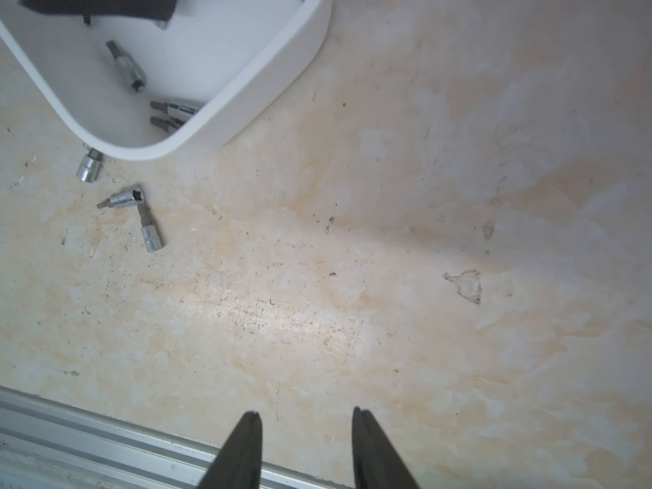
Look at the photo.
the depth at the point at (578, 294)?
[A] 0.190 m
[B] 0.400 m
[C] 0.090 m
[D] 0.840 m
[A] 0.190 m
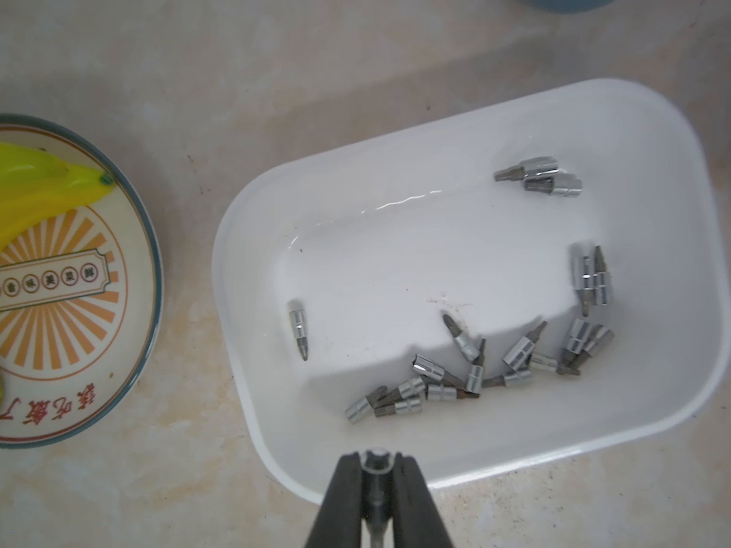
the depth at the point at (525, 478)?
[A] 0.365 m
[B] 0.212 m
[B] 0.212 m
